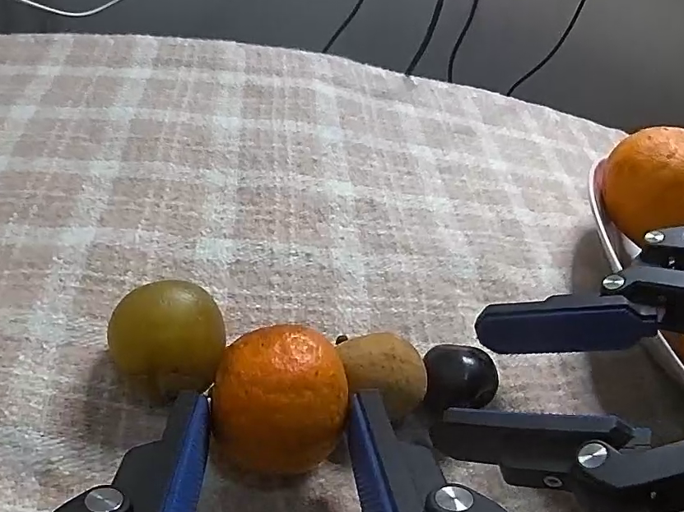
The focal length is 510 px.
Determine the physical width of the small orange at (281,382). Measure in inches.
1.3
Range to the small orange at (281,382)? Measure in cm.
11.2
